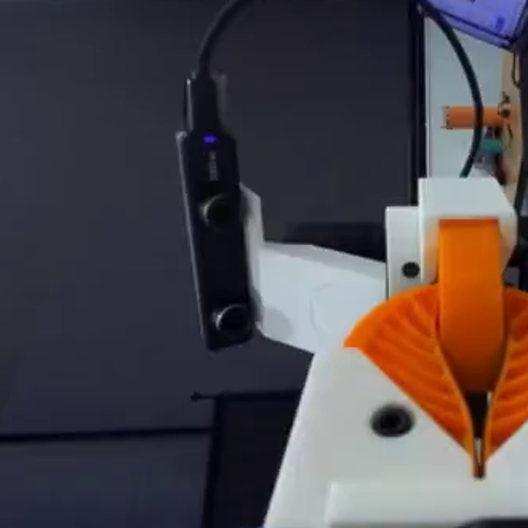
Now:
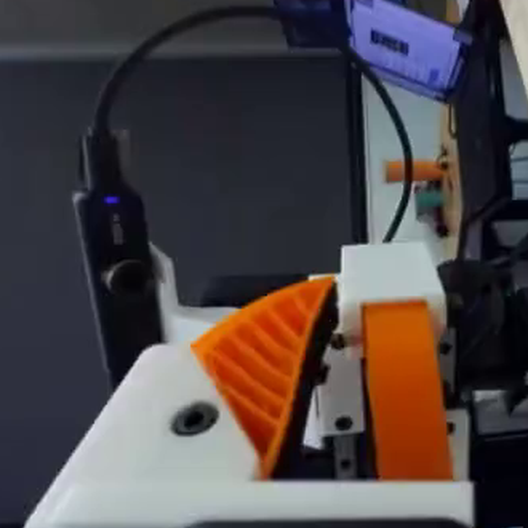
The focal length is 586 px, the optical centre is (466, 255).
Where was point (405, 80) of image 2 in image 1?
[471, 27]
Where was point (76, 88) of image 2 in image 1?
[148, 22]
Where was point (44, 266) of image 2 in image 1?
[118, 194]
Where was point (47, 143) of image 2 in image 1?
[122, 75]
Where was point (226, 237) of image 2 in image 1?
[286, 176]
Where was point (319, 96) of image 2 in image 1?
[381, 38]
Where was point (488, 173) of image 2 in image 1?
out of view
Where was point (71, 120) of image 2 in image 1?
[144, 54]
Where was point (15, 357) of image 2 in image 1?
[93, 278]
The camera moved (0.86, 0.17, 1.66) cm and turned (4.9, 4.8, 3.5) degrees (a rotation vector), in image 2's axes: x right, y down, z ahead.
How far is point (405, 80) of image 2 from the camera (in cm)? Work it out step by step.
Same point in image 1: (471, 27)
Lens distortion: small
Corrected for the turn = (471, 27) rotated by (-4.9, -4.8, -3.5) degrees = (410, 84)
Parallax in x = 410 - 405 = 5 px, too small to triangulate
Depth by eye ≈ 111.8 cm
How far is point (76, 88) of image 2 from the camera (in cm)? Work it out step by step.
Same point in image 1: (148, 22)
Lens distortion: small
Corrected for the turn = (148, 22) rotated by (-4.9, -4.8, -3.5) degrees = (79, 89)
Parallax in x = 79 - 76 = 3 px, too small to triangulate
Depth by eye ≈ 287.5 cm
